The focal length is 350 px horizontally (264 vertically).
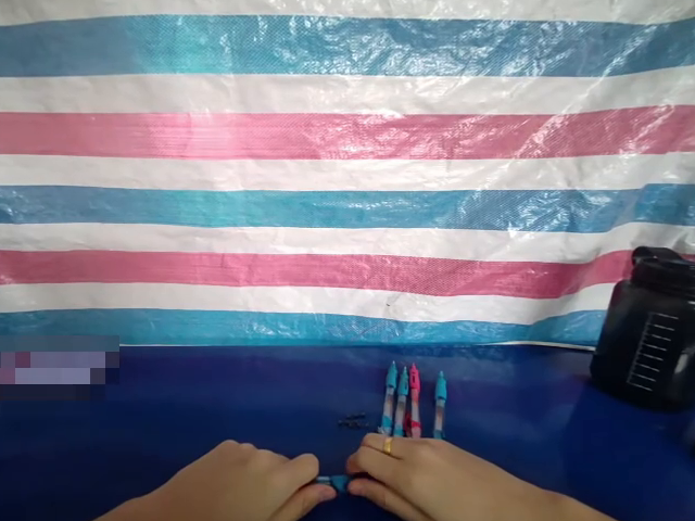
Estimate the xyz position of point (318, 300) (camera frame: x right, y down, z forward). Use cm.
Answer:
(-4.9, 8.3, 57.6)

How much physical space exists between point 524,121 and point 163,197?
20.36 inches

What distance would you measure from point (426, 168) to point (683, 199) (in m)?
0.374

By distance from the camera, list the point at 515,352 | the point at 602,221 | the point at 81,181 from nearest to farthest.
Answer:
the point at 81,181 → the point at 602,221 → the point at 515,352

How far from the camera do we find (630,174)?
479 millimetres

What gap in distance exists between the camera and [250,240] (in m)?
0.513

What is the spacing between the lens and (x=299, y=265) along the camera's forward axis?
0.536 m

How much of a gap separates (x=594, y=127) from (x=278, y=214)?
43.9 centimetres

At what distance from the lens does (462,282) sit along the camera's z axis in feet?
1.781

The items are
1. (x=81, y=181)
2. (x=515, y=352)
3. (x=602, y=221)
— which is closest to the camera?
(x=81, y=181)

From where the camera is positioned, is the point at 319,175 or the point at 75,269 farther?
the point at 75,269

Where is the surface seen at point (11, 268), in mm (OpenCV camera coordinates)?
(-532, 21, 497)

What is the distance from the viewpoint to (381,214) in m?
0.507

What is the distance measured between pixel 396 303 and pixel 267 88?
0.437 meters

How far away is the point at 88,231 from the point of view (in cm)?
48.8

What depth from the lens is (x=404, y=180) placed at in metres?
0.481

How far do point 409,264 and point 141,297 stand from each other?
433 millimetres

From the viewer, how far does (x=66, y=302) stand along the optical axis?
53.4 cm

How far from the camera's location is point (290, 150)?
42.6cm

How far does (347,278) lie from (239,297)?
178mm

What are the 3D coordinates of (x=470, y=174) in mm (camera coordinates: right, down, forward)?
(171, -161, 495)

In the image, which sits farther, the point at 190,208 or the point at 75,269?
the point at 75,269

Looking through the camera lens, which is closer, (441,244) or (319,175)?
(319,175)
